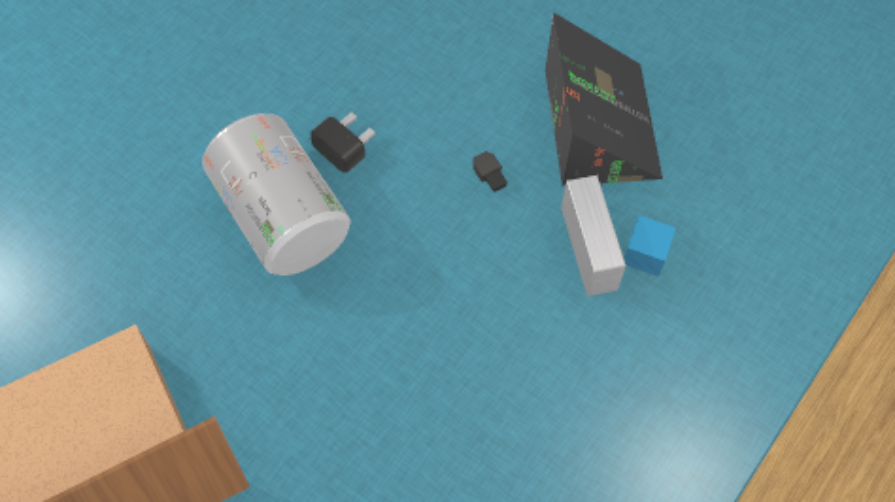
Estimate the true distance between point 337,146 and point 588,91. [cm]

21

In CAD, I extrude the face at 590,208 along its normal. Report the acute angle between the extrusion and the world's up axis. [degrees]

0

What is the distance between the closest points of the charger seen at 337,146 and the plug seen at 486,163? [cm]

8

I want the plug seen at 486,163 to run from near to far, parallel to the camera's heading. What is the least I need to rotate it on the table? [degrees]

30

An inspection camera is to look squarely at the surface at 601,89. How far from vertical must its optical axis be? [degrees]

45

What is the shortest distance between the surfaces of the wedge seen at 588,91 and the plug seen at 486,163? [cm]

5

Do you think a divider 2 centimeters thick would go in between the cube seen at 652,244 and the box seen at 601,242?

no

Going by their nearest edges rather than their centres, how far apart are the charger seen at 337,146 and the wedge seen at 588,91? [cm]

15

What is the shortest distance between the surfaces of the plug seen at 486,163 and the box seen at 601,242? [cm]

5

